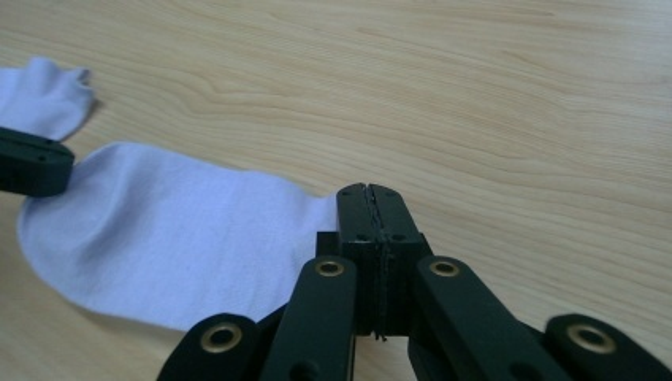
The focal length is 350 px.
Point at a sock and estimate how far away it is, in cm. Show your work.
Position in the image: (171, 242)
Edges: (153, 323), (192, 159)
Size in pixels = √((192 - 153)² + (323 - 159)²) = 169 px
True size ≈ 8.1 cm
Depth = focal length · true size / size in pixels = 350 · 8.1 / 169 = 16.8 cm
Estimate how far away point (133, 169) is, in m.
0.17
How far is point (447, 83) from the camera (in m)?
0.24
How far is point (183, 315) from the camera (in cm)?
14.6
